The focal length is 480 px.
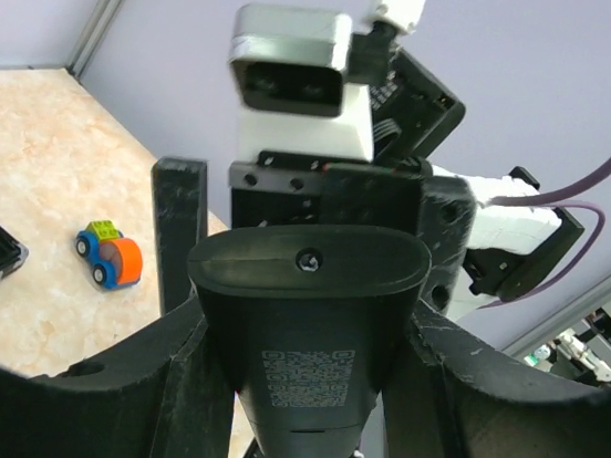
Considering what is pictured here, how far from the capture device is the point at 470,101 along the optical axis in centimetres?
79.5

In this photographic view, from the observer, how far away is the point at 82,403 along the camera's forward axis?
50mm

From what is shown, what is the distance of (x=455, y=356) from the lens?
0.294ft

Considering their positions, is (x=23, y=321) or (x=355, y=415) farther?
(x=23, y=321)

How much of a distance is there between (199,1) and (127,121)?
0.958 ft

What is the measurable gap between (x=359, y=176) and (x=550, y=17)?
70.6cm

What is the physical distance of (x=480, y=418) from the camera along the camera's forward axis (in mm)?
75

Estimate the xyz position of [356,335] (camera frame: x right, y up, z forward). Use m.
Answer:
(0.011, -0.022, 0.099)

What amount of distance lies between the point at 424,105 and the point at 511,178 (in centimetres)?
27.8

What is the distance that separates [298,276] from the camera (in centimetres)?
9.0

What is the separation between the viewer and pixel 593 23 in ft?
2.333

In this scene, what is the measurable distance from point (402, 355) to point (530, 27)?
31.04 inches

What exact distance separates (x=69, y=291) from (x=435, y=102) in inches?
20.66

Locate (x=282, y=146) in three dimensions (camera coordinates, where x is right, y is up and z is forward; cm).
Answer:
(-1.0, 3.8, 21.9)

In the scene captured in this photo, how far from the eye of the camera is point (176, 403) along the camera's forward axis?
0.086 metres

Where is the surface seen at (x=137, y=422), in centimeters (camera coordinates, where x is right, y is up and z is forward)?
(-2.4, -2.7, 6.7)

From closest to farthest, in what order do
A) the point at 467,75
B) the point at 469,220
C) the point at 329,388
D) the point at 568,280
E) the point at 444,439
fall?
the point at 444,439 < the point at 329,388 < the point at 469,220 < the point at 467,75 < the point at 568,280

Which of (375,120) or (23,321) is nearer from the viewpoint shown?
(375,120)

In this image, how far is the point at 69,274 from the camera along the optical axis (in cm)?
61.7

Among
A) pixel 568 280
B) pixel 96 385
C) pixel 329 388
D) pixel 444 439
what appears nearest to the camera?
pixel 96 385

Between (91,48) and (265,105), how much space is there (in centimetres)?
92.5

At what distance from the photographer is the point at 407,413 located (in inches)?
4.10
